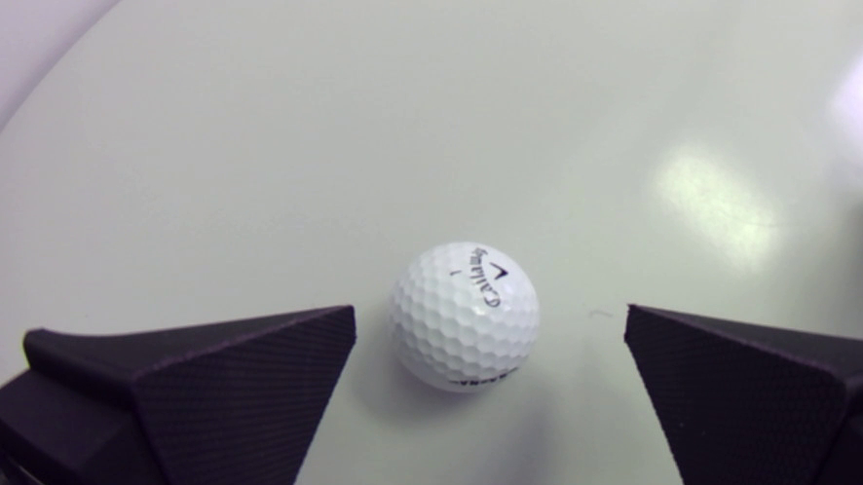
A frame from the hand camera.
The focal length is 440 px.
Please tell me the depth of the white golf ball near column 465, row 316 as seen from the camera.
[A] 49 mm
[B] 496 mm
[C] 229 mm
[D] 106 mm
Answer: [D]
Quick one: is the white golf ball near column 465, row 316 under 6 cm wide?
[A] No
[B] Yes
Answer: [B]
